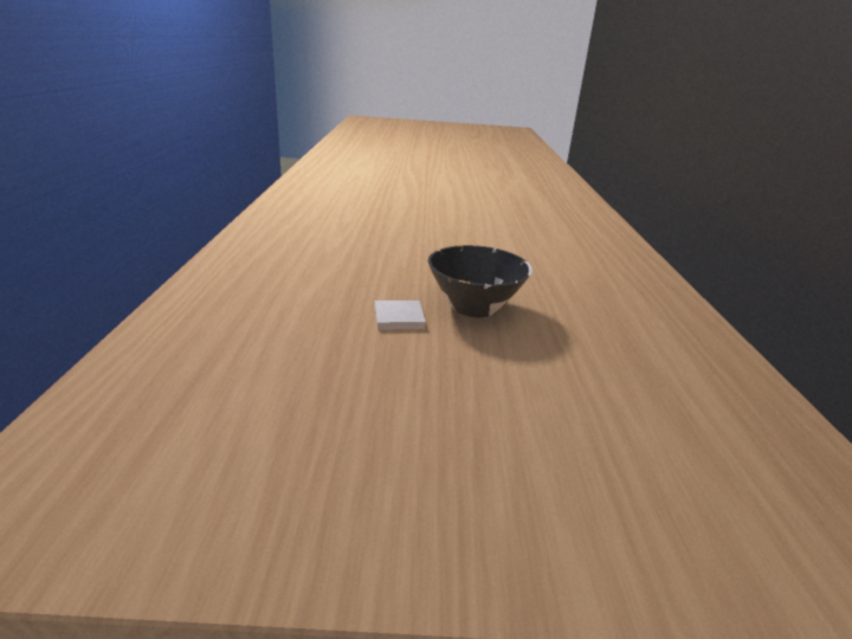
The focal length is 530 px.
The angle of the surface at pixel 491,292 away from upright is 27 deg.
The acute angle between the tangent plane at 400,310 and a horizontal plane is 0 deg.
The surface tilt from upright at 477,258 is 28 deg.
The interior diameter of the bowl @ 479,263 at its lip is 4 inches.
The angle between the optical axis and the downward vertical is 62 deg.
